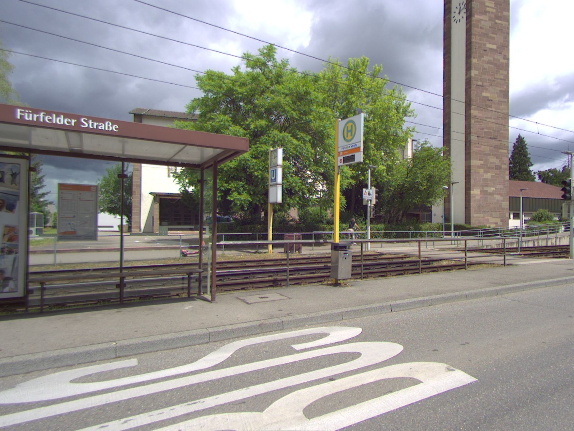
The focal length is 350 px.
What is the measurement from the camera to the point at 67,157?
17.7 ft

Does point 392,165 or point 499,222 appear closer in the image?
point 392,165

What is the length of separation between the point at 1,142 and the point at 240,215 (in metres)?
15.7

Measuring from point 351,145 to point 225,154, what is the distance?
2.72m

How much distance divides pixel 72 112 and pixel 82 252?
39.8ft

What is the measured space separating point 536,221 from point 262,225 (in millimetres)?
31266

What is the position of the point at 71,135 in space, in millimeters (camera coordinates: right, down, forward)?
(-3256, -1156, 5401)

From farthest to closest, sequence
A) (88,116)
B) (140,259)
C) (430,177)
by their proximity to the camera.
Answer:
(430,177), (140,259), (88,116)

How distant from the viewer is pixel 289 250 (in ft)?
51.1

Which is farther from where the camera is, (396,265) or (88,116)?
(396,265)

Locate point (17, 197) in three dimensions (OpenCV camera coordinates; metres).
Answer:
(-3.76, -0.25, 5.00)

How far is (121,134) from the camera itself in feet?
14.0

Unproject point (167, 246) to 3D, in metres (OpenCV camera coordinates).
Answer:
(-5.63, 1.43, 16.72)

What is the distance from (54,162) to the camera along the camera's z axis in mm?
5260

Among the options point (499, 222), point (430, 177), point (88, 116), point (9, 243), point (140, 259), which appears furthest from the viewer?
point (499, 222)

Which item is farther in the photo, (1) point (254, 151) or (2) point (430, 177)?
(2) point (430, 177)

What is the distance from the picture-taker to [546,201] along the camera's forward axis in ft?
144

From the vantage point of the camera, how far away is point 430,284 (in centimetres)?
704

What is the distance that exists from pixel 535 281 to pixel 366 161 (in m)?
16.2

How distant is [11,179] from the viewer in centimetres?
500

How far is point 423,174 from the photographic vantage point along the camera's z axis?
24988 millimetres

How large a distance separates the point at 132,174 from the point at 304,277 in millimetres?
40235

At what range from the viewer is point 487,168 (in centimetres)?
3686
